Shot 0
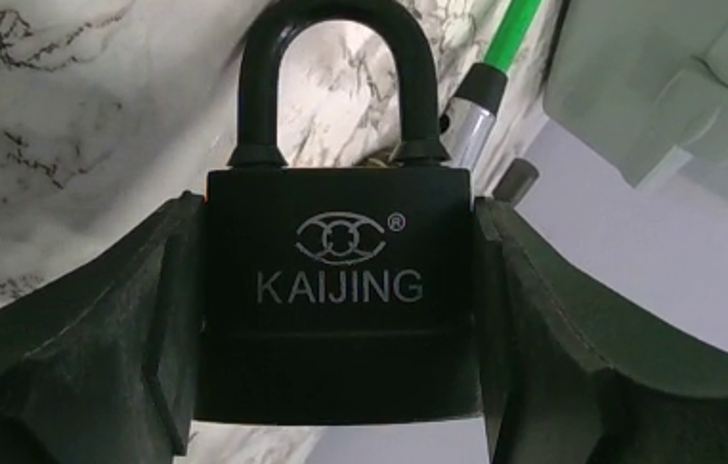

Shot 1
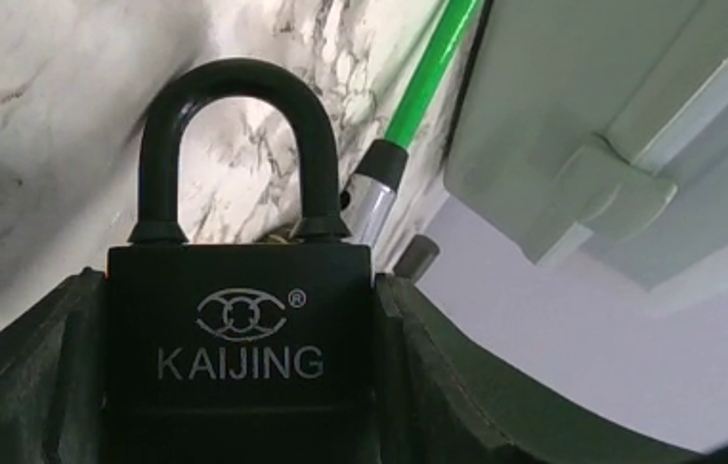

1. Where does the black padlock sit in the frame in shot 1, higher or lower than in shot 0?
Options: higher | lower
lower
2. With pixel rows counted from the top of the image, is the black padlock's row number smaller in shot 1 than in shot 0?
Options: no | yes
no
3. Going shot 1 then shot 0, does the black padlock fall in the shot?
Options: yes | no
no
